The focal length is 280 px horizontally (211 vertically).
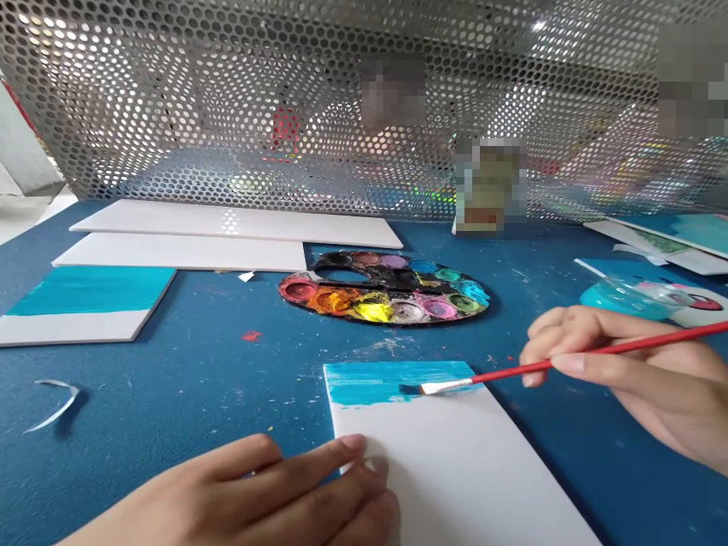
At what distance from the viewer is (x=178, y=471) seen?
3.40 inches

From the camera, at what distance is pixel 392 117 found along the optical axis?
1485mm

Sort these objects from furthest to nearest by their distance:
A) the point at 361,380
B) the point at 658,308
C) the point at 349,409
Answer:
the point at 658,308 → the point at 361,380 → the point at 349,409

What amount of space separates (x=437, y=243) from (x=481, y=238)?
0.318ft

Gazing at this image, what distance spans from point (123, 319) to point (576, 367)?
290 millimetres

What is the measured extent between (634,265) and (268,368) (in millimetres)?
571

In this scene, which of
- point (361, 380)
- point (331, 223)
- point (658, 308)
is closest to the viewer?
point (361, 380)

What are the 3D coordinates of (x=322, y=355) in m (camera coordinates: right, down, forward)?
(-0.032, 0.082, 0.202)

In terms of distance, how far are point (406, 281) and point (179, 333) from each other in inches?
8.91

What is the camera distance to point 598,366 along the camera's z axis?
0.145 meters

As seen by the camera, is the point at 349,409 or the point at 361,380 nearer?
the point at 349,409

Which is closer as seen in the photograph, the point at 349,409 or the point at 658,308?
the point at 349,409

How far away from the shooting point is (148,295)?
21.3cm

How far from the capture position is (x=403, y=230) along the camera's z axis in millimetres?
466

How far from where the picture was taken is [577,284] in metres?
0.400

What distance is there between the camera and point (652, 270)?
476 mm

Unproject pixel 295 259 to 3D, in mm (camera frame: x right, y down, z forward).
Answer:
(-79, -20, 310)

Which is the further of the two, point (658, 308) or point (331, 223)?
point (331, 223)

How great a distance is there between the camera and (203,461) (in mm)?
92

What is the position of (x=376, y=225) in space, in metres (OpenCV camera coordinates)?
(0.016, -0.098, 0.442)

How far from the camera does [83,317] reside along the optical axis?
0.179m

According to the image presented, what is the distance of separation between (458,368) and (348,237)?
0.814ft

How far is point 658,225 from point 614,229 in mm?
86
